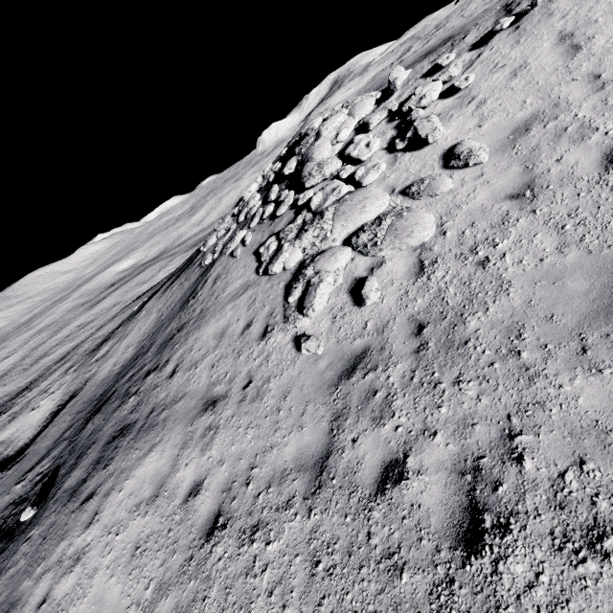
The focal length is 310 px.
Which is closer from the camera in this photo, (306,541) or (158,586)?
(306,541)

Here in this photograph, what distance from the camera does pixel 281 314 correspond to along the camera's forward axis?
801 centimetres

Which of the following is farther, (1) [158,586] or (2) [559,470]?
(1) [158,586]

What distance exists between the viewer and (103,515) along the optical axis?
7.00 meters

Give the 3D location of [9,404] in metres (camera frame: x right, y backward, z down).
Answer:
(-31.05, -32.00, 10.25)

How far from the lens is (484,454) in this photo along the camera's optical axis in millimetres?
3545

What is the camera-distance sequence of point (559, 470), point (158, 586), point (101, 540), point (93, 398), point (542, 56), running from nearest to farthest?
1. point (559, 470)
2. point (158, 586)
3. point (101, 540)
4. point (542, 56)
5. point (93, 398)

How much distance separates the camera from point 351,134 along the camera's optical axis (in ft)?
36.5

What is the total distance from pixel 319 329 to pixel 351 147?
261 inches

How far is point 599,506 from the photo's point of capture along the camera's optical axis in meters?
2.77

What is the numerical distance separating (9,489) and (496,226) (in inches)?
771

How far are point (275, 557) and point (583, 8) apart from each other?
12.9 metres

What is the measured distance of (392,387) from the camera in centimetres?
485

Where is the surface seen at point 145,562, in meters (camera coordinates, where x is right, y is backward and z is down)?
(-2.93, -5.56, 4.65)

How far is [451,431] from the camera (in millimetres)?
3912

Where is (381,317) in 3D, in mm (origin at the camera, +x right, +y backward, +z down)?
(1459, -5949, 214)

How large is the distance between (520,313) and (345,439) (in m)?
3.15

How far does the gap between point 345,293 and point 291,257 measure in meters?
2.68

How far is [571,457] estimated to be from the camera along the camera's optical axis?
308 centimetres

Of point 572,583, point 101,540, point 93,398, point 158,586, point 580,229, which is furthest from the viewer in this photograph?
point 93,398

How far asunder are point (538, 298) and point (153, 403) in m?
10.2

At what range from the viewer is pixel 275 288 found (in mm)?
9016
